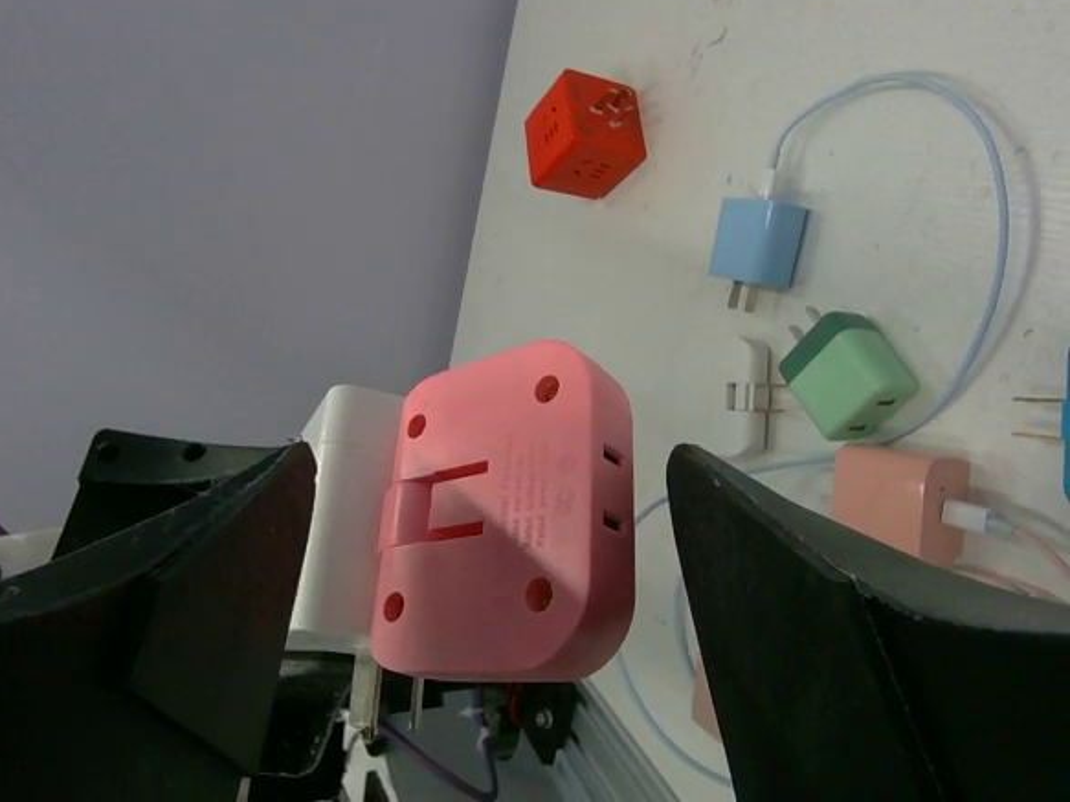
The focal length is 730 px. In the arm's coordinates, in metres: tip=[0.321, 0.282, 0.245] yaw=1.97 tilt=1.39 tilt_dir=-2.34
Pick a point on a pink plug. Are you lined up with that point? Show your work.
Pink plug: pixel (505, 582)
Where the gripper would land if lowered vertically: (490, 459)
Gap right in the image ≈ 0.014 m
Gap up in the image ≈ -0.024 m
Image right, in the arm's axes = (cos(yaw), sin(yaw)) = (cos(1.97), sin(1.97)) = (-0.389, 0.921)
Image up, in the arm's axes = (-sin(yaw), cos(yaw)) = (-0.921, -0.389)
Move = gap right × image right + gap up × image up = 0.014 × (-0.389, 0.921) + (-0.024) × (-0.921, -0.389) = (0.017, 0.022) m
Target = tip + move = (0.321, 0.282) + (0.017, 0.022) = (0.338, 0.304) m
Distance to move = √(0.017² + 0.022²) = 0.028 m
Lined up (within 0.02 m)? 0.028 ≥ 0.02, so no
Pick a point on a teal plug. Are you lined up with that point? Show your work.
Teal plug: pixel (843, 371)
Where the gripper would land if lowered vertically: (490, 459)
Gap right in the image ≈ -0.071 m, after correcting for the viewing angle (in raw pixels, the point is right of the landing spot)
Gap up in the image ≈ 0.058 m
Image right, in the arm's axes = (cos(yaw), sin(yaw)) = (cos(1.97), sin(1.97)) = (-0.389, 0.921)
Image up, in the arm's axes = (-sin(yaw), cos(yaw)) = (-0.921, -0.389)
Move = gap right × image right + gap up × image up = -0.071 × (-0.389, 0.921) + 0.058 × (-0.921, -0.389) = (-0.026, -0.088) m
Target = tip + move = (0.321, 0.282) + (-0.026, -0.088) = (0.295, 0.194) m
Distance to move = √((-0.026)² + (-0.088)²) = 0.092 m
Lined up (within 0.02 m)? 0.092 ≥ 0.02, so no
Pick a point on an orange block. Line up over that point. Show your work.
Orange block: pixel (586, 142)
Where the gripper would land if lowered vertically: (490, 459)
Gap right in the image ≈ -0.216 m, after correcting for the viewing angle (in raw pixels, the point is right of the landing spot)
Gap up in the image ≈ 0.243 m
Image right, in the arm's axes = (cos(yaw), sin(yaw)) = (cos(1.97), sin(1.97)) = (-0.389, 0.921)
Image up, in the arm's axes = (-sin(yaw), cos(yaw)) = (-0.921, -0.389)
Move = gap right × image right + gap up × image up = -0.216 × (-0.389, 0.921) + 0.243 × (-0.921, -0.389) = (-0.140, -0.293) m
Target = tip + move = (0.321, 0.282) + (-0.140, -0.293) = (0.181, -0.011) m
Distance to move = √((-0.140)² + (-0.293)²) = 0.325 m
Already lined up (within 0.02 m)? 0.325 ≥ 0.02, so no
